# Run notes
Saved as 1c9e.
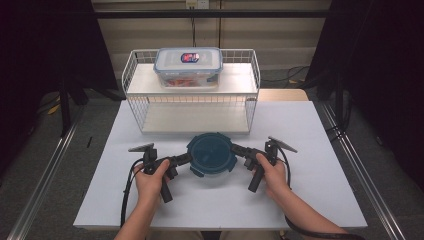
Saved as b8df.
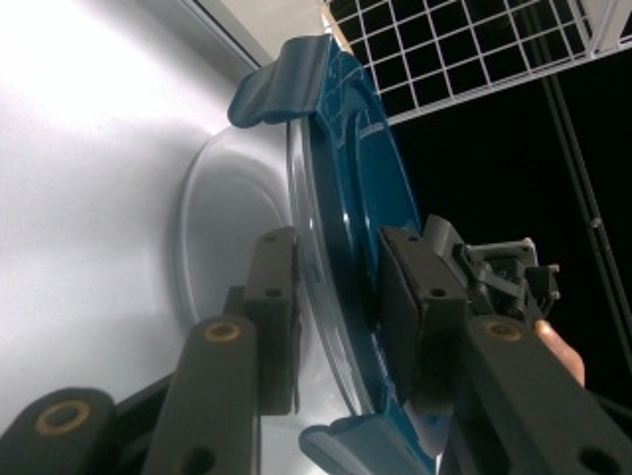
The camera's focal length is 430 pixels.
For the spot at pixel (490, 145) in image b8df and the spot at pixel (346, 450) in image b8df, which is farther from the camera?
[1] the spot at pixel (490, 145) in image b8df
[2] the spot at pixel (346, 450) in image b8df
[1]
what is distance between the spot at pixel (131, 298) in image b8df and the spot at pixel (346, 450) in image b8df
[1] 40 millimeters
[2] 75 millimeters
[2]
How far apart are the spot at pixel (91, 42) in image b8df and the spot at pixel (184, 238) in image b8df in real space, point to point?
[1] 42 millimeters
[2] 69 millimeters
[2]
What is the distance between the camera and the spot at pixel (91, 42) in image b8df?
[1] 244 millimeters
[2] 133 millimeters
[2]
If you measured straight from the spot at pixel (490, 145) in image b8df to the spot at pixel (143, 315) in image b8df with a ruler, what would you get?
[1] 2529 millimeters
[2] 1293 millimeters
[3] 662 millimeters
[2]
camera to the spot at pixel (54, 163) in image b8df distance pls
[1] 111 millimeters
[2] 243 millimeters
[1]
